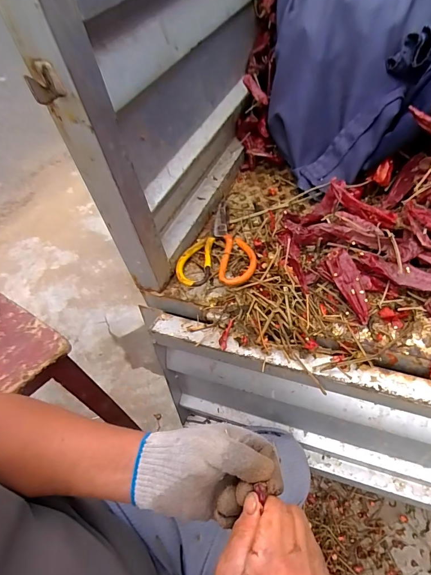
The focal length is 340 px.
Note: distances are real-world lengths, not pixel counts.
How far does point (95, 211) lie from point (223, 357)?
1556 mm

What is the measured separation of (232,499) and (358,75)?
0.646 metres

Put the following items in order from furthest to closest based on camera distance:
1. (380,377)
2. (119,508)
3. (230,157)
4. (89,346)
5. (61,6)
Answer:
(89,346) > (230,157) > (119,508) > (380,377) > (61,6)

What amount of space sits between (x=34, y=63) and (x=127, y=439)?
31.9 centimetres

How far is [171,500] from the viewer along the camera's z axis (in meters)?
0.284

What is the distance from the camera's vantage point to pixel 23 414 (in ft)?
1.120

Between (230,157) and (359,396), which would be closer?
(359,396)

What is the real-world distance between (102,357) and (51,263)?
603mm

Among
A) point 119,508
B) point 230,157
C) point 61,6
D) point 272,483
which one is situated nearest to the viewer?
point 272,483

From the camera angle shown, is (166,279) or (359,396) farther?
(166,279)

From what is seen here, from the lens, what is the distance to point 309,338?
40.0 centimetres

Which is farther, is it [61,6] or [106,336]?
[106,336]

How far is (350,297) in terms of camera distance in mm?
419

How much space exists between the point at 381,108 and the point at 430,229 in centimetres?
25.2

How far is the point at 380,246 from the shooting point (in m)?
0.447

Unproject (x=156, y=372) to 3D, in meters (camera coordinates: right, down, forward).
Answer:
(-0.178, 0.283, 1.075)

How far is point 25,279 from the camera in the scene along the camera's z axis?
1527 millimetres

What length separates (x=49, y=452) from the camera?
1.045 ft

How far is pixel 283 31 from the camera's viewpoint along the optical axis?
670 mm

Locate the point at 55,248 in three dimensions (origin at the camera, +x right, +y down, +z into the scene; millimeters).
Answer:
(-670, -133, 1637)

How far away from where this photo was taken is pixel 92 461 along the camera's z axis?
0.313 meters

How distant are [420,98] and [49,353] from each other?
0.704 meters

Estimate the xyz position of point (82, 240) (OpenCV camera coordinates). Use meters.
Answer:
(-0.559, -0.172, 1.643)
